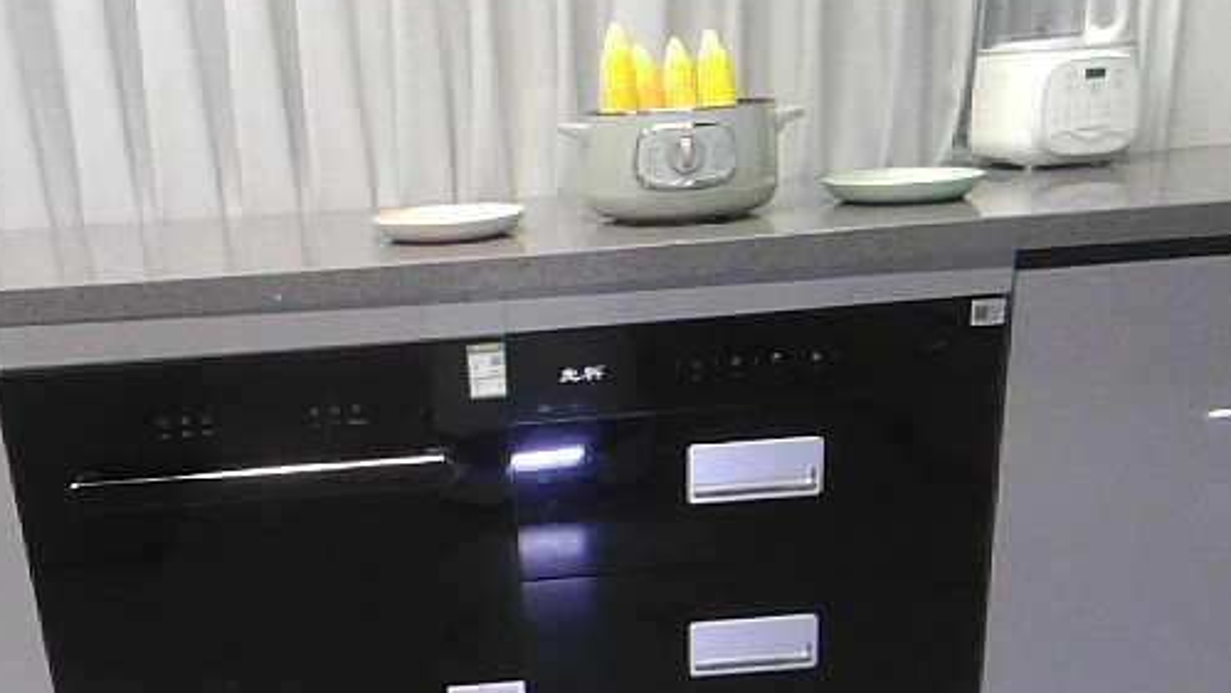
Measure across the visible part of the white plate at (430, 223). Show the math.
True size ≈ 17.8 cm
Edges: (373, 223), (519, 223)
Size in the image = 519 - 373 = 146 px
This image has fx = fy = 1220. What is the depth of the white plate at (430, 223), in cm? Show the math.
Distance from the camera = focal length · true size / size in the image = 1220 · 17.8 / 146 = 148.7 cm
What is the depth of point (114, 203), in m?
1.94
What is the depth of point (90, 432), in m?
1.41
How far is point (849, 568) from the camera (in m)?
1.55
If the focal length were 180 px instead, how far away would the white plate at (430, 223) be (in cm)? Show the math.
Distance from the camera = focal length · true size / size in the image = 180 · 17.8 / 146 = 21.9 cm
